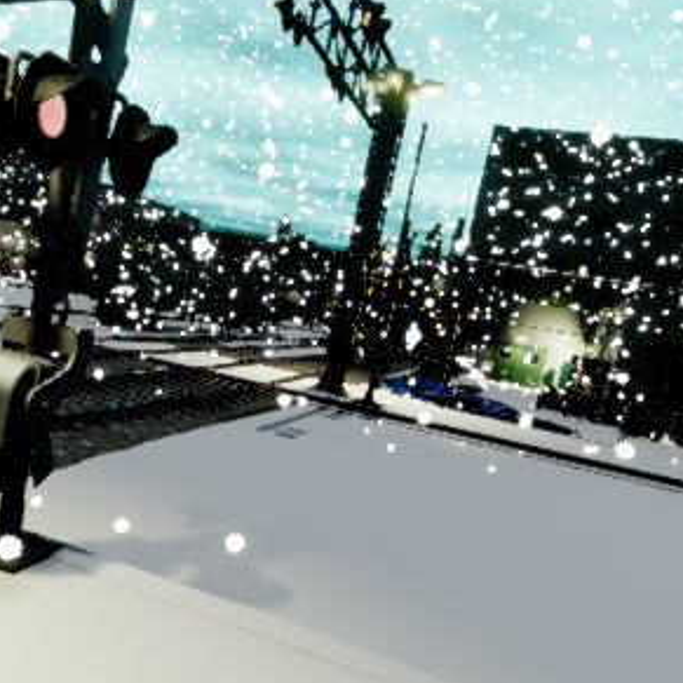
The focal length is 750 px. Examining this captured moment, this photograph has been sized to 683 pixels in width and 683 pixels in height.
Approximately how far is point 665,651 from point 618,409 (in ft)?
84.5

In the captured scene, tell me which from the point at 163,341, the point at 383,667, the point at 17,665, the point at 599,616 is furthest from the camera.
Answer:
the point at 163,341

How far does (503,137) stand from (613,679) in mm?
45582

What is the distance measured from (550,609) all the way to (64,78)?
7.21m

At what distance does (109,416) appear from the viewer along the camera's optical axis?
41.2 feet

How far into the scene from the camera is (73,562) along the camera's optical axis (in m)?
5.82

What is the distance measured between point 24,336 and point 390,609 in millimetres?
4345

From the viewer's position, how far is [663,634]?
8.68m

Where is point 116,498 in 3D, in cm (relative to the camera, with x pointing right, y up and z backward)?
(-277, -193, -872)

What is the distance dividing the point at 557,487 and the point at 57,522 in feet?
38.5

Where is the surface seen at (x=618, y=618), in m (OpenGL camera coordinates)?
(2.92, -3.08, -8.87)

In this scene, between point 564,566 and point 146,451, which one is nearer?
point 564,566

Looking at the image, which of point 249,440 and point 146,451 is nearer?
point 146,451

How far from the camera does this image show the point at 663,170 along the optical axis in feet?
158

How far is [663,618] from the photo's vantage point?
365 inches

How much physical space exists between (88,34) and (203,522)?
5413 millimetres

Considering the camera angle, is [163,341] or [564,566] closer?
[564,566]

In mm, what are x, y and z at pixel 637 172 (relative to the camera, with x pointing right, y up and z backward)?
(15936, 9300, -48128)

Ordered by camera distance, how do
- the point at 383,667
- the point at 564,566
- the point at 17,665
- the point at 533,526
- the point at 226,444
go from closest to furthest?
the point at 17,665 → the point at 383,667 → the point at 564,566 → the point at 533,526 → the point at 226,444

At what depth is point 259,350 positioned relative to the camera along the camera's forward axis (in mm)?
33784

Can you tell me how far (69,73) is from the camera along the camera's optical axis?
5099 millimetres

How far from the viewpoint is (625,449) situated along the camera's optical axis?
8.25 m

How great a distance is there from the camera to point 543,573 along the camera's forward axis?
9.92 metres
